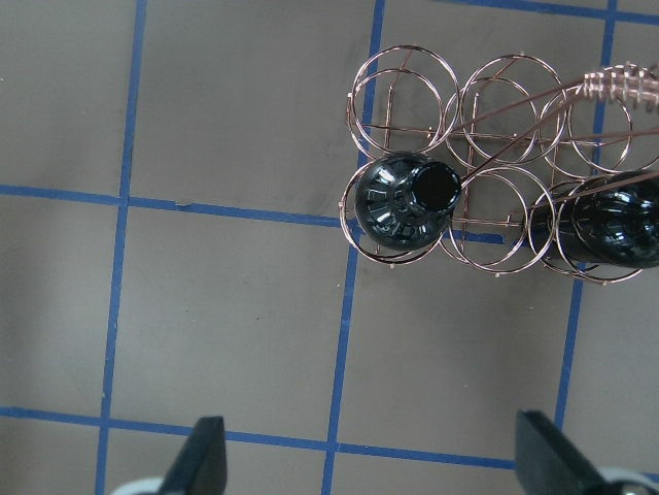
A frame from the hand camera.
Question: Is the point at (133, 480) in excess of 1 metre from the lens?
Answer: no

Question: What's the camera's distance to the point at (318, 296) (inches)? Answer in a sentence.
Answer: In this image, the depth of the point at (318, 296) is roughly 19.7 inches.

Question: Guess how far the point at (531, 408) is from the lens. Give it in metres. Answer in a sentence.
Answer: Looking through the camera, the point at (531, 408) is about 0.505 metres away.

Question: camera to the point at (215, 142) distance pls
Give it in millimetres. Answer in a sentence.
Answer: Looking through the camera, the point at (215, 142) is about 493 millimetres away.

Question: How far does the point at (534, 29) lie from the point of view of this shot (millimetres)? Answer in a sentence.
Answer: The camera sees the point at (534, 29) at a depth of 484 millimetres.

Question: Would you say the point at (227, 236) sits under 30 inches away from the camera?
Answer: yes

